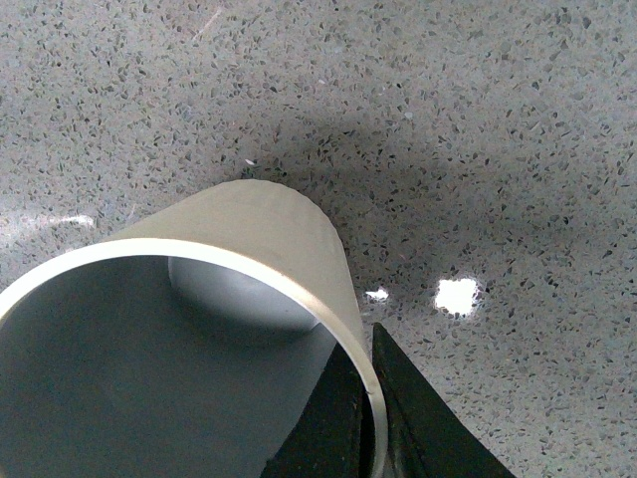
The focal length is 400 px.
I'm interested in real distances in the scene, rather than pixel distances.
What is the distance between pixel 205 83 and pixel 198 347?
0.349ft

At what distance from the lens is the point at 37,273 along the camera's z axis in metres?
0.065

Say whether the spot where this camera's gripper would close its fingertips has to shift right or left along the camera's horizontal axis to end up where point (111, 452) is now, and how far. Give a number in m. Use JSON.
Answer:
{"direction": "left", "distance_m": 0.060}

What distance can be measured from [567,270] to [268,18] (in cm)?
15.2

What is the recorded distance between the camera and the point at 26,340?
0.080m

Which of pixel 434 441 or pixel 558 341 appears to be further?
pixel 558 341

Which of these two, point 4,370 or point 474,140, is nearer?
point 4,370

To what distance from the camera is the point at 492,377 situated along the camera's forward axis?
167 mm

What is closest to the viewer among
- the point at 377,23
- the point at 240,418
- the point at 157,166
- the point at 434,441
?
the point at 434,441

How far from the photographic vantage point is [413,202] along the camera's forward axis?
158 mm

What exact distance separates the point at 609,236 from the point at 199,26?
0.180 metres

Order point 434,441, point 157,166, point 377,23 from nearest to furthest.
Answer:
point 434,441, point 377,23, point 157,166

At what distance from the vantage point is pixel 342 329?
6.9 centimetres

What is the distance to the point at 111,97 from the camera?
0.171 meters

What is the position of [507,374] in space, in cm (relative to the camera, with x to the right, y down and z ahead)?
(7.9, 5.5, 16.6)

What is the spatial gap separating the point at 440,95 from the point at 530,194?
0.168 ft

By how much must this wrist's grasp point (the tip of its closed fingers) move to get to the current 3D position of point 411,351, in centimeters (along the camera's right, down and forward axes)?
(3.2, 2.4, 7.0)

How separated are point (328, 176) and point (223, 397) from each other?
0.092 meters

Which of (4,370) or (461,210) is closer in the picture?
(4,370)

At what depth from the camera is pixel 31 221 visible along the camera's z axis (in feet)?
0.625

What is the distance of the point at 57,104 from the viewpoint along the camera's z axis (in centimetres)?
17.6

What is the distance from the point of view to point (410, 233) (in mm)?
160

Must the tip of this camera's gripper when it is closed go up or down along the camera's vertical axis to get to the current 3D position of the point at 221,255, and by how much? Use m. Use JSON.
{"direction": "up", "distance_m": 0.021}

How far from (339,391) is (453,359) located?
0.366ft

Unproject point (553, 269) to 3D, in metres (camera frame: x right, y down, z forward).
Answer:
(0.092, 0.010, 0.154)

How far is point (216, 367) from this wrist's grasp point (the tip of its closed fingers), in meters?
0.070

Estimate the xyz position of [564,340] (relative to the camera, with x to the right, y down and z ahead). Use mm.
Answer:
(99, 39, 159)
